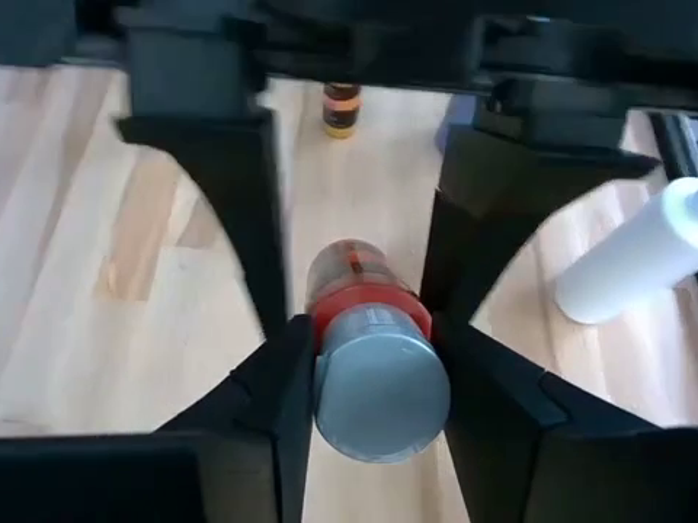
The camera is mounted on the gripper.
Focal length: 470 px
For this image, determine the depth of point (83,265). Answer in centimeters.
It's 36.4 cm away.
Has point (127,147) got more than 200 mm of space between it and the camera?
yep
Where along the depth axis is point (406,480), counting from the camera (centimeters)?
That's 32.0 cm.
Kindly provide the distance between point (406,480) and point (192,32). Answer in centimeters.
That's roughly 30.9 cm.
